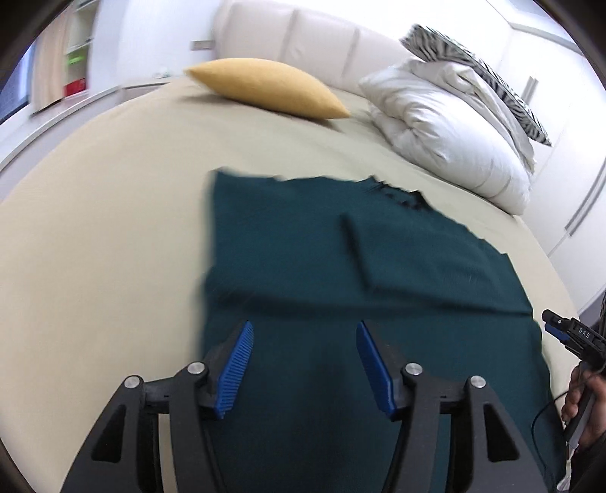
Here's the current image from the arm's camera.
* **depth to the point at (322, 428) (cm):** 11.4
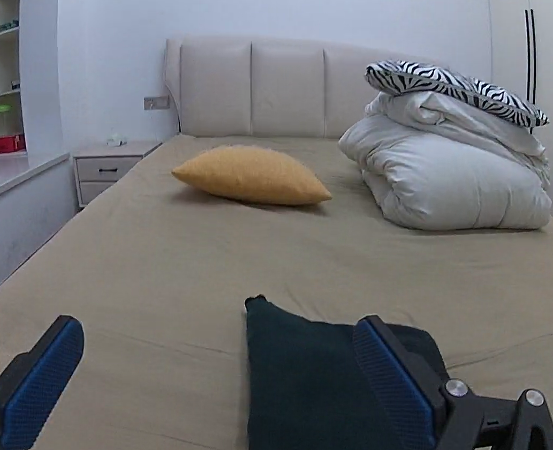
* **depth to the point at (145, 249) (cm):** 60.9
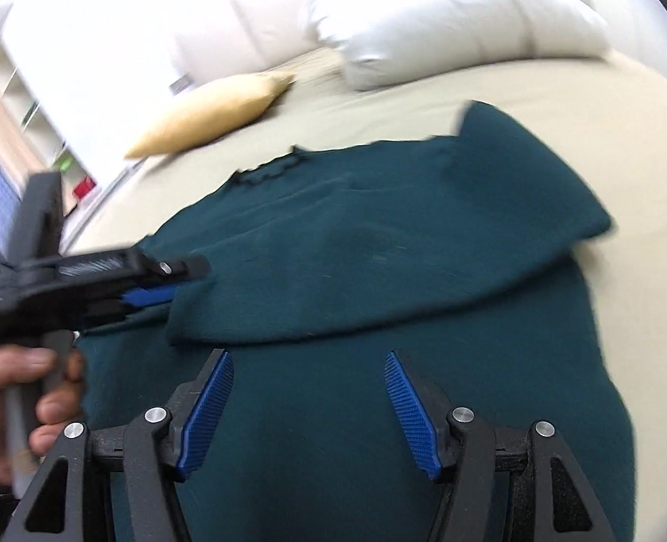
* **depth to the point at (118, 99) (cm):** 161.7
